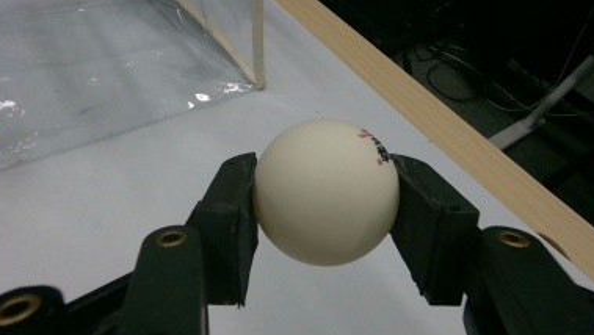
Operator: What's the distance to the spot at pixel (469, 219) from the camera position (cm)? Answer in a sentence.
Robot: Measured from the camera, the spot at pixel (469, 219) is 7.0 centimetres away.
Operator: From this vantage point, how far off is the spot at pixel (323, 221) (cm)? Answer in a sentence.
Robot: The estimated depth of the spot at pixel (323, 221) from the camera is 7.9 centimetres.
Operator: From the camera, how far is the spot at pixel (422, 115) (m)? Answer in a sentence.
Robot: Relative to the camera, the spot at pixel (422, 115) sits at a depth of 0.406 metres.
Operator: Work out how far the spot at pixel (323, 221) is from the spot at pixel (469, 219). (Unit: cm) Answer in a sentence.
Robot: In the real scene, the spot at pixel (323, 221) and the spot at pixel (469, 219) are separated by 3.1 centimetres, point to point.
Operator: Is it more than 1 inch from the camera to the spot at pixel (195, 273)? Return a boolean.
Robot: true
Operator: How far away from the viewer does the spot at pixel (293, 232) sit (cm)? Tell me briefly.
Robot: The depth of the spot at pixel (293, 232) is 8.2 centimetres.
